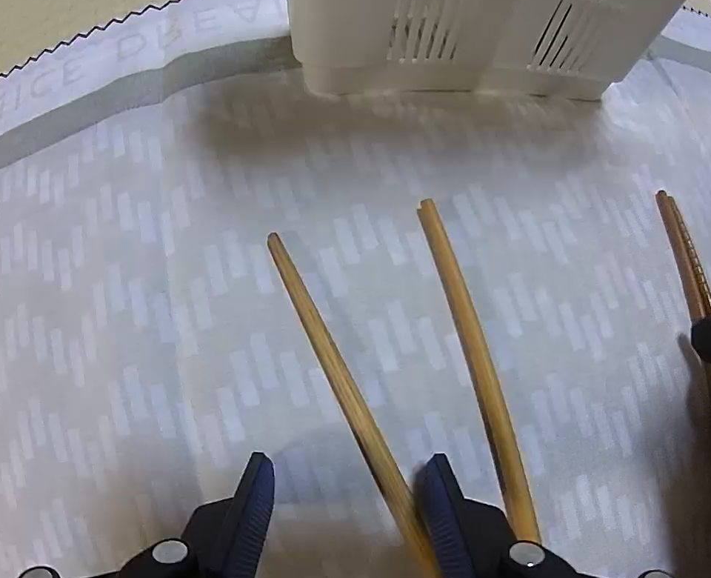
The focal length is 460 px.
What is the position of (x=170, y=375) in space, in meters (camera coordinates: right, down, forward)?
(-0.056, 0.025, 0.129)

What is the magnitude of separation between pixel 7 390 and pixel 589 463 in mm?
201

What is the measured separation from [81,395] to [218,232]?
0.07 metres

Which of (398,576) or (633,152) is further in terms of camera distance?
(633,152)

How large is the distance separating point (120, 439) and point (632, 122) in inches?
9.53

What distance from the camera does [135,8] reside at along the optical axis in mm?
184

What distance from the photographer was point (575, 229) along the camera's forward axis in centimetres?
15.3

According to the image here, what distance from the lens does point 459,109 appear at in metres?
0.17

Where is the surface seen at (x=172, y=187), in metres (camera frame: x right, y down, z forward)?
(-0.063, -0.037, 0.149)

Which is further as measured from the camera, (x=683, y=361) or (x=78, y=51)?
(x=78, y=51)

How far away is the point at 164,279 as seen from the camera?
0.454 ft

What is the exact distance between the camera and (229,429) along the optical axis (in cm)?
12.5

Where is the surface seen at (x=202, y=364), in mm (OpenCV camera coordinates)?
(-46, 22, 131)

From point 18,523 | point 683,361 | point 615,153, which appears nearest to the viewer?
point 18,523

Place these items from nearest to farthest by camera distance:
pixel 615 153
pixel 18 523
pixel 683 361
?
pixel 18 523 → pixel 683 361 → pixel 615 153

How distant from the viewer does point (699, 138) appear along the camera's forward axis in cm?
17.8

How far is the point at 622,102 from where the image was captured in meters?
0.18

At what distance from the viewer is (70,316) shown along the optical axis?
0.437 feet

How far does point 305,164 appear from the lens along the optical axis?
0.504 ft

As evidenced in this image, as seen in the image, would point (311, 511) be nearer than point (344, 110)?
Yes

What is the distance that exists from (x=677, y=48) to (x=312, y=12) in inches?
9.34

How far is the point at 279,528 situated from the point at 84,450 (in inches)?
2.67
